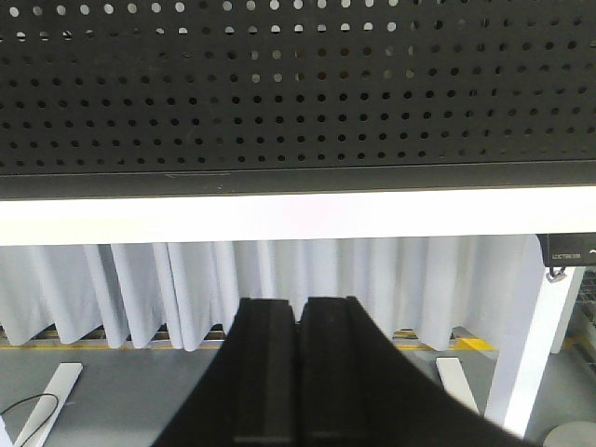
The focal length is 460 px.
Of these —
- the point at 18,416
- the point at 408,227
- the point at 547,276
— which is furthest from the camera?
the point at 18,416

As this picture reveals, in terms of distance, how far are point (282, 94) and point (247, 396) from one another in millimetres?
290

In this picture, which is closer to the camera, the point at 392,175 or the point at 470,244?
the point at 392,175

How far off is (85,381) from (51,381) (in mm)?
86

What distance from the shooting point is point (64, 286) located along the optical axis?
132.3 cm

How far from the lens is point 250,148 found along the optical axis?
0.36m

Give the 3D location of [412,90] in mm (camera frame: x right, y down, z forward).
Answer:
(84, -88, 341)

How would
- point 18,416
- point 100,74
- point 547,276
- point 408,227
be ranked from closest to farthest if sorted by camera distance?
point 100,74 < point 408,227 < point 547,276 < point 18,416

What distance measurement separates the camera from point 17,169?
1.213ft

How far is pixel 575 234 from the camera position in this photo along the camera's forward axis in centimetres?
37.2

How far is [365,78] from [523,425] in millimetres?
821

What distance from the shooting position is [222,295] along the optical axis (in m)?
1.31

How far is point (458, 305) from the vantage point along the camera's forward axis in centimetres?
135.0

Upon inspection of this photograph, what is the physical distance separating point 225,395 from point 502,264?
131.6cm

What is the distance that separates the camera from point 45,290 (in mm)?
1304

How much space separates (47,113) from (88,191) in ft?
0.22

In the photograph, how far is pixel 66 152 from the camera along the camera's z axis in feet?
1.19

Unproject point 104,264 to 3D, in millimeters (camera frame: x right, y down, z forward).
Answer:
(-523, 151, 1257)

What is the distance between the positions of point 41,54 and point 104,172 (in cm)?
9.6

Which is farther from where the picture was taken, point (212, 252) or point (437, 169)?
point (212, 252)

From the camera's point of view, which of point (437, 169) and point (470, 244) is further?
point (470, 244)

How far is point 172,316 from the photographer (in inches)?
52.14

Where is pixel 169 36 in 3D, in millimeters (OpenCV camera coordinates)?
(-89, -120, 321)
